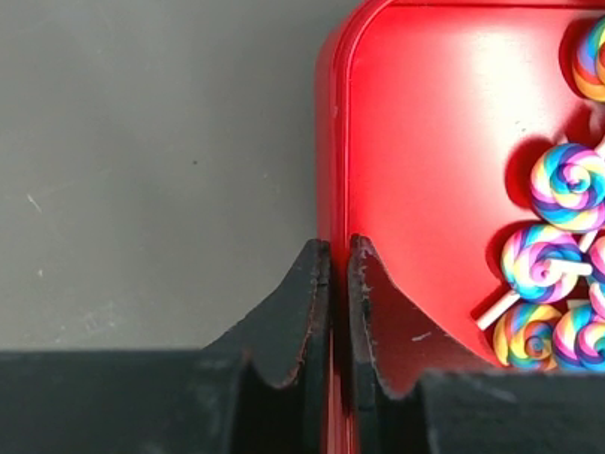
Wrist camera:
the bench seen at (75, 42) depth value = 18 centimetres
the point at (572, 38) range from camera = 17 centimetres
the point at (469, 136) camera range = 17 centimetres
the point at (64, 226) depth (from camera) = 19 centimetres
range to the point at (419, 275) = 18 centimetres
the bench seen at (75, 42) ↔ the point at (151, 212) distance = 6 centimetres
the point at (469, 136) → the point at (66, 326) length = 14 centimetres
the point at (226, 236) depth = 20 centimetres
